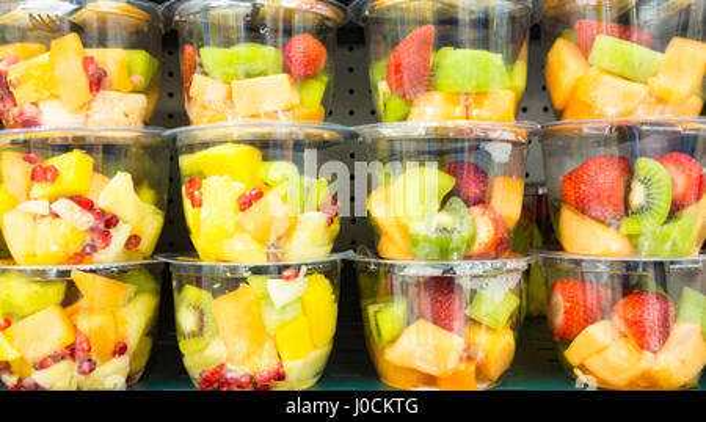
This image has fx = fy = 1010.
- How long is the cantaloupe cube near column 245, row 330 in reality in inches?
- Somewhere around 2 in.
- How wide do my fingers need to spread to hold the clear plastic container near column 261, row 190 in inches?
- 4 in
- Please estimate the real-world length of the red strawberry near column 411, row 63, taking its longest visible dimension. I need it in inches.
- Maybe 2 in.
- How broad is the red strawberry near column 411, row 63 in inches?
- Just about 1 in.
- What is the depth value of the fruit salad cup near column 254, row 322 in inches?
- Somewhere near 25 in.
